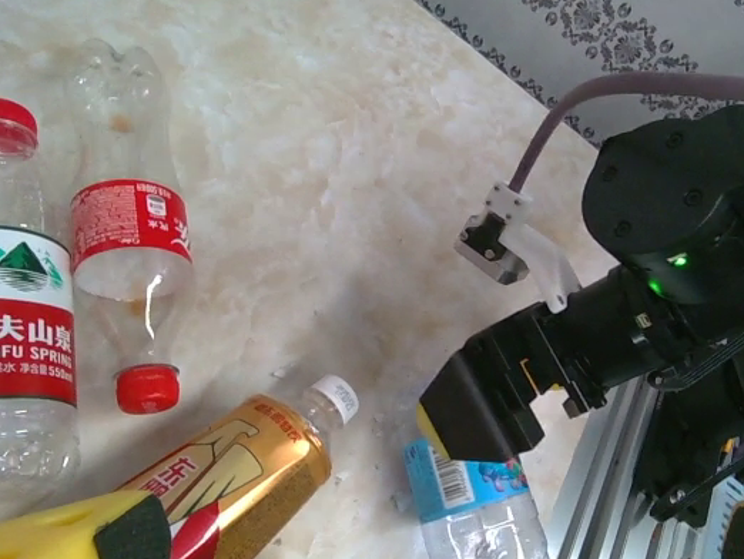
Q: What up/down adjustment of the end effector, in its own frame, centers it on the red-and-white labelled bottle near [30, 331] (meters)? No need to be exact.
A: down 0.05 meters
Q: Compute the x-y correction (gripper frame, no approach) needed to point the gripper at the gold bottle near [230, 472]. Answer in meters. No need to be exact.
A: left 0.10 meters, down 0.11 meters
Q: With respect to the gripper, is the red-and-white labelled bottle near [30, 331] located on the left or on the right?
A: left
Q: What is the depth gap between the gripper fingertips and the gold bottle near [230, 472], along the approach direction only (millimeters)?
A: 137 millimeters
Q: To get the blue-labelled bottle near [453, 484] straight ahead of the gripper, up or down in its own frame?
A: down
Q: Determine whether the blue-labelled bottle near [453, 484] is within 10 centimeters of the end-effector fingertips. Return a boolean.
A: false
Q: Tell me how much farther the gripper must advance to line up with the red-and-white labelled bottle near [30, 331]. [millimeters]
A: 165 millimeters
